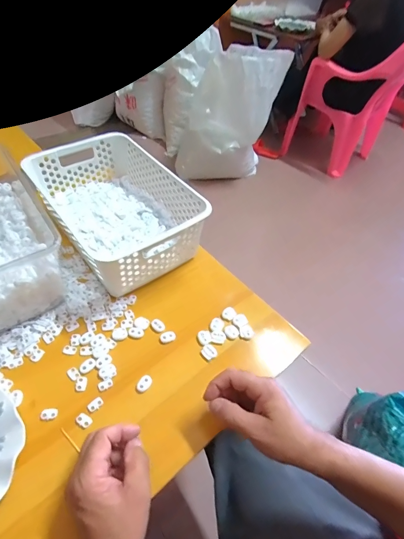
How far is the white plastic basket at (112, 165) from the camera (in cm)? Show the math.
Edge pixels: (76, 141), (172, 269)
Actual size ≈ 29.2 cm
Size in the image = sqrt((172 - 76)^2 + (269 - 141)^2) = 160 px
Focal length ≈ 320 px
Depth = focal length * actual size / size in the image = 320 * 29.2 / 160 = 58.4 cm
